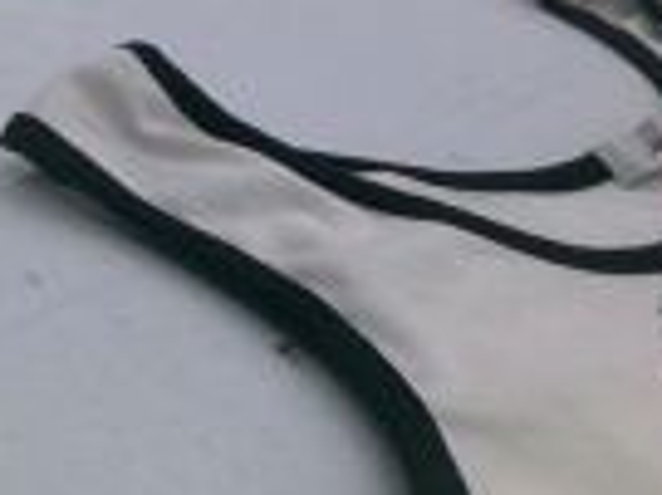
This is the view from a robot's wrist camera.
How far back from the lens is the spot at pixel 144,340? No need to be exact. Spell it out. -> Twenty-one centimetres
Please report the distance between the lens and the spot at pixel 375,311. No need to be exact. Spell it out. -> Twenty-three centimetres
Distance of the spot at pixel 659,129 relative to the spot at pixel 380,306? No need to be exact. Spell it out. -> Fourteen centimetres
Which is closer to the camera if you compare the spot at pixel 380,306 and the spot at pixel 326,463? -> The spot at pixel 326,463
